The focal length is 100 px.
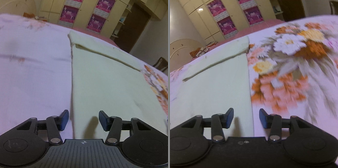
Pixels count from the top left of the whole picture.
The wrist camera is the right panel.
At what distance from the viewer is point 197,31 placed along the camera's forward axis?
2022 millimetres

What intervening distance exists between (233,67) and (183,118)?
0.250 metres

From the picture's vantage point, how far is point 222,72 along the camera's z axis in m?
0.331

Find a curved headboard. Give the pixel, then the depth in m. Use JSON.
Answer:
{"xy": [175, 49], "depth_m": 1.252}

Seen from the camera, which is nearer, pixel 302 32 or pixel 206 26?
pixel 302 32

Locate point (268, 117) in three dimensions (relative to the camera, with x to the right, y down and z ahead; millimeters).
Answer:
(16, 36, 99)

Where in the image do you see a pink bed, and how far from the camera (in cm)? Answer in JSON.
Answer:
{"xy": [260, 25], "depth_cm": 159.9}

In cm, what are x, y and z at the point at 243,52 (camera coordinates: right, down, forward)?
(-4.0, -12.5, 37.5)

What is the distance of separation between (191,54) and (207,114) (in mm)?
1971

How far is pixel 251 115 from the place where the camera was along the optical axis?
0.601ft

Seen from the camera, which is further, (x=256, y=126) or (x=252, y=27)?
(x=252, y=27)

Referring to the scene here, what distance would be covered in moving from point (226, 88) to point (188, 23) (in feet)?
8.547

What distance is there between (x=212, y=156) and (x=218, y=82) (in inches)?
10.91

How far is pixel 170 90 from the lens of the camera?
45.7cm

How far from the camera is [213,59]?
1.476ft

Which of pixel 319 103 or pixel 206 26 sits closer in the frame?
pixel 319 103

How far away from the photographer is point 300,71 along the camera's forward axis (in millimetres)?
215

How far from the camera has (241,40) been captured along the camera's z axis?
0.485 meters

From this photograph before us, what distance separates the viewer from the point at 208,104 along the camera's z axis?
0.244 metres
